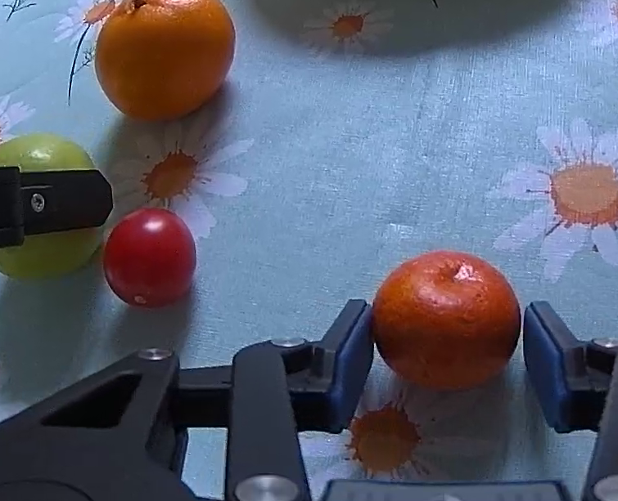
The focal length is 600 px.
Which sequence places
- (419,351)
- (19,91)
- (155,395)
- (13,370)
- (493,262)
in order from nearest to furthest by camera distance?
(155,395) → (419,351) → (493,262) → (13,370) → (19,91)

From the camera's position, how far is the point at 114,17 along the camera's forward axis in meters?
0.23

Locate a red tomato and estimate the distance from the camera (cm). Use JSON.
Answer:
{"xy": [150, 257], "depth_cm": 18.8}

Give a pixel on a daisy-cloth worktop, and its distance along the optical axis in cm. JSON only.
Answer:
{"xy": [460, 94], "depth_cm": 21.9}

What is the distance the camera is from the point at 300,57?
252mm

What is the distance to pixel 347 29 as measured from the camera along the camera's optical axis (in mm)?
255

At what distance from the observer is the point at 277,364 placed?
9.7cm

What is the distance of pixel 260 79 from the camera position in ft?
0.82

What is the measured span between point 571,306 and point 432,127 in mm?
85

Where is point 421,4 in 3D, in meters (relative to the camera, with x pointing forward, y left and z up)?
(0.253, -0.048, 0.109)

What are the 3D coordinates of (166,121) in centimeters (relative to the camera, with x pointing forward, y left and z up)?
(25.2, 6.2, 5.3)

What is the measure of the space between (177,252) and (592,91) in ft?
0.52

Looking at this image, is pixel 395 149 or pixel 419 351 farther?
pixel 395 149

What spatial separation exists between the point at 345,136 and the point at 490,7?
3.63 inches

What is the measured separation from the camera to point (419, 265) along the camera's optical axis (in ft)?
0.46

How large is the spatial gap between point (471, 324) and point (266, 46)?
18.1 centimetres

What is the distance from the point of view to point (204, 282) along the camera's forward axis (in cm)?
20.3

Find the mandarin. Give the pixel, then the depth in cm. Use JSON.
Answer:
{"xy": [447, 317], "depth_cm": 12.8}

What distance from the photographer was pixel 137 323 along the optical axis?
20.1 centimetres

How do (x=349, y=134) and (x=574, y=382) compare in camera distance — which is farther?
(x=349, y=134)
